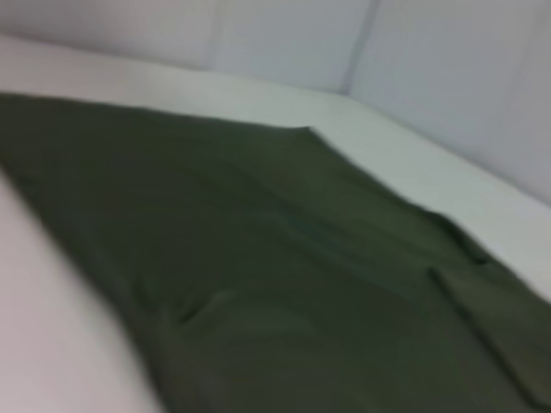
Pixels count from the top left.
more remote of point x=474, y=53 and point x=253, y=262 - Point x=474, y=53.
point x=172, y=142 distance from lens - 26 inches.
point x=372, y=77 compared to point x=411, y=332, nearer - Point x=411, y=332.
